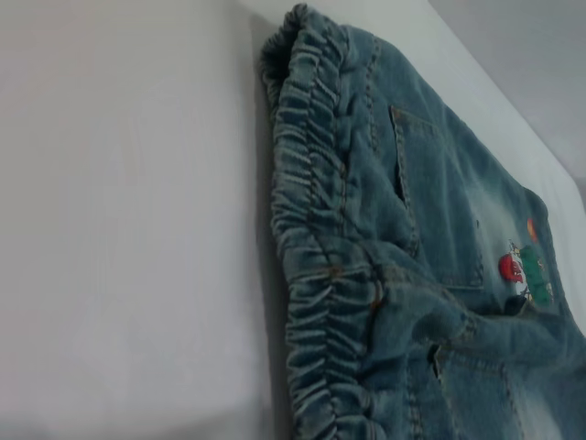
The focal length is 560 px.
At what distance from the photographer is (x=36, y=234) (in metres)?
0.160

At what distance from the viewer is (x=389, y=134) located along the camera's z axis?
1.079 ft

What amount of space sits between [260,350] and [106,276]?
0.231ft

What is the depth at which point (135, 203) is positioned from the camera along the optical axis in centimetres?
18.8

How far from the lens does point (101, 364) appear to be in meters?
0.163

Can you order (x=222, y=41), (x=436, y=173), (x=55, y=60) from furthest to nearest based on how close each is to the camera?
(x=436, y=173)
(x=222, y=41)
(x=55, y=60)

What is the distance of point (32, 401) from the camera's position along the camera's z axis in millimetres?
146

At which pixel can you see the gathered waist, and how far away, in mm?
(311, 230), 236 mm

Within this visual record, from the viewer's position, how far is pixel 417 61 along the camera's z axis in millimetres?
460

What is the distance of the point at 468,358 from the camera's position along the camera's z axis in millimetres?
316

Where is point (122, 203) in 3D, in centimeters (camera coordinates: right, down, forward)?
(-5.5, -0.7, 18.4)

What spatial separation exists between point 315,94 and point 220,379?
5.52 inches

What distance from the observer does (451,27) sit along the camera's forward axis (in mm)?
561

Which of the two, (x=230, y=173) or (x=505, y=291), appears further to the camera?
(x=505, y=291)

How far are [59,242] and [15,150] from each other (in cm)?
2.9

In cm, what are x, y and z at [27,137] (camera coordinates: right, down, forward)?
(-7.7, -2.5, 16.6)

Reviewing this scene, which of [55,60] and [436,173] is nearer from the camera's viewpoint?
[55,60]

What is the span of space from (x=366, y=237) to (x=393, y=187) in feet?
0.207
